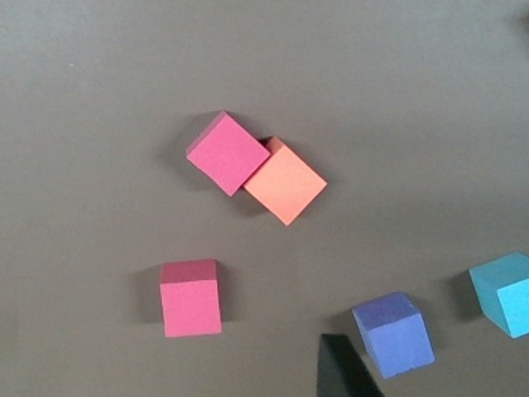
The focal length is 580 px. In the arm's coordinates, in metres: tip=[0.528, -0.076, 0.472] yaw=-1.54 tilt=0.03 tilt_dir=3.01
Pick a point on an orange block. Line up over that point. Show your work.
Orange block: at (285, 185)
Spot straight below the gripper: (177, 148)
Gap right in the image: about 0.108 m
Gap up in the image: about -0.031 m
Image right, in the arm's axes = (cos(yaw), sin(yaw)) = (cos(-1.54), sin(-1.54)) = (0.031, -1.000)
Image up, in the arm's axes = (-sin(yaw), cos(yaw)) = (1.000, 0.031)
Move = gap right * image right + gap up * image up = 0.108 * (0.031, -1.000) + (-0.031) * (1.000, 0.031) = (-0.028, -0.109) m
Target = tip + move = (0.528, -0.076) + (-0.028, -0.109) = (0.500, -0.185) m
Distance to move = sqrt((-0.028)^2 + (-0.109)^2) = 0.113 m
Lined up to begin with (within 0.02 m)? 0.113 >= 0.02, so no
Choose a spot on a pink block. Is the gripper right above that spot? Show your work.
Pink block: at (225, 152)
Spot straight below the gripper: (177, 148)
Gap right in the image: about 0.049 m
Gap up in the image: about 0.003 m
Image right, in the arm's axes = (cos(yaw), sin(yaw)) = (cos(-1.54), sin(-1.54)) = (0.031, -1.000)
Image up, in the arm's axes = (-sin(yaw), cos(yaw)) = (1.000, 0.031)
Move = gap right * image right + gap up * image up = 0.049 * (0.031, -1.000) + 0.003 * (1.000, 0.031) = (0.005, -0.049) m
Target = tip + move = (0.528, -0.076) + (0.005, -0.049) = (0.533, -0.125) m
Distance to move = sqrt(0.005^2 + (-0.049)^2) = 0.049 m
Lined up (within 0.02 m)? 0.049 >= 0.02, so no
